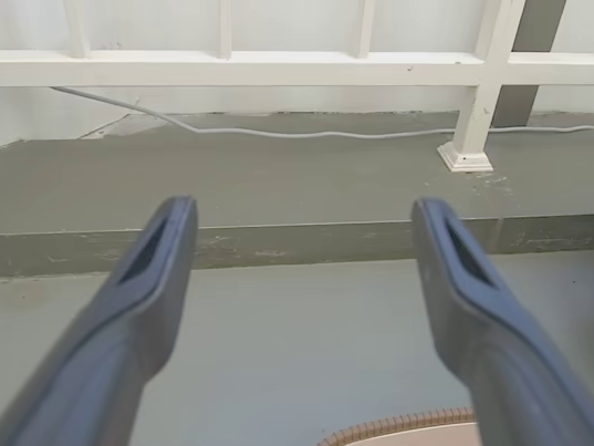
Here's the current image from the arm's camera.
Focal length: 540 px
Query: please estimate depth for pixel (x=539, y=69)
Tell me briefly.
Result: Looks like 77.7cm.
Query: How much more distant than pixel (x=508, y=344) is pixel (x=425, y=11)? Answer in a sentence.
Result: The gap is 87.9cm.
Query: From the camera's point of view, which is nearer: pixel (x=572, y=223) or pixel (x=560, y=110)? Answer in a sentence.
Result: Pixel (x=572, y=223) is closer.
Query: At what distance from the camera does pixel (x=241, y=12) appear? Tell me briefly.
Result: About 91.0cm from the camera.
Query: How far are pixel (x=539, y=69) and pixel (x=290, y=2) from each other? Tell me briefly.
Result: Close to 41.8cm.
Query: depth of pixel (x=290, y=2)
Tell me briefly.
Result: Somewhere near 91.1cm.
